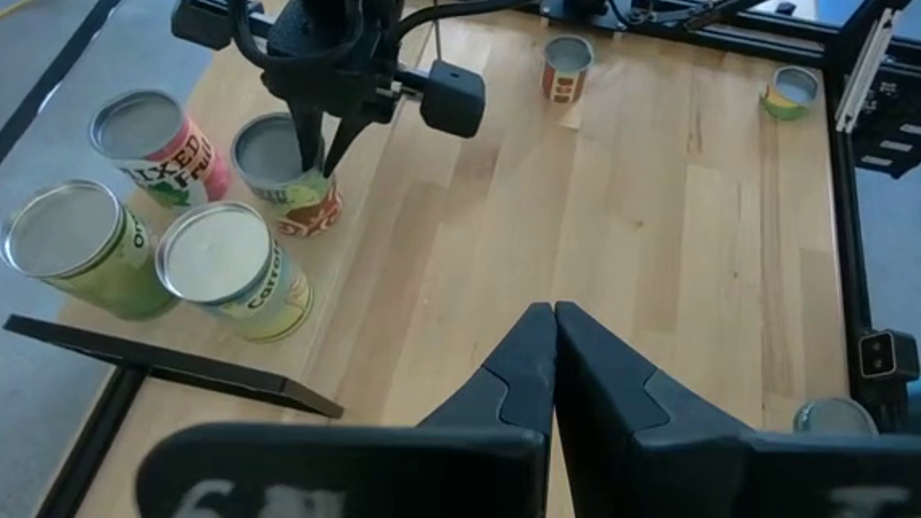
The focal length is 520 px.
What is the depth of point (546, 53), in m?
0.659
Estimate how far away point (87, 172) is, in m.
1.508
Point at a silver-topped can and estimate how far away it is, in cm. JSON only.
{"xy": [74, 242], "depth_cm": 31.9}
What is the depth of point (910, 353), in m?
0.512
